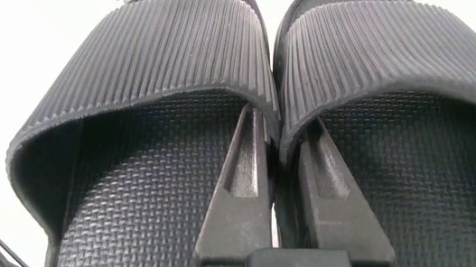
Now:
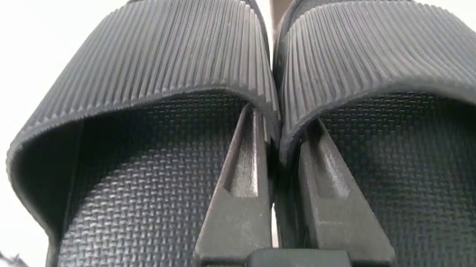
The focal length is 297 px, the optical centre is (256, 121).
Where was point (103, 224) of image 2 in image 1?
moved
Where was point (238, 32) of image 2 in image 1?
moved
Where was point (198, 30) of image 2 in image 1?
moved
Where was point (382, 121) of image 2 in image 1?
moved
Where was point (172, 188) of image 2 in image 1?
moved
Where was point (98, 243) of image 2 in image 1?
moved
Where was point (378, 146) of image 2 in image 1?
moved
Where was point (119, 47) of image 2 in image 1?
moved
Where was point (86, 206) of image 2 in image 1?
moved
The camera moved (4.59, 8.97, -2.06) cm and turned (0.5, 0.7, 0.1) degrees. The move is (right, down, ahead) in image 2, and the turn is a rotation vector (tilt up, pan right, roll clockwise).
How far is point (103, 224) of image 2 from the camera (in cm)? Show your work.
Same point in image 1: it moved, so can't triangulate
Estimated depth ≈ 9.5 cm
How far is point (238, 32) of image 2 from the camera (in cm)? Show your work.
Same point in image 1: it moved, so can't triangulate
Estimated depth ≈ 9.4 cm
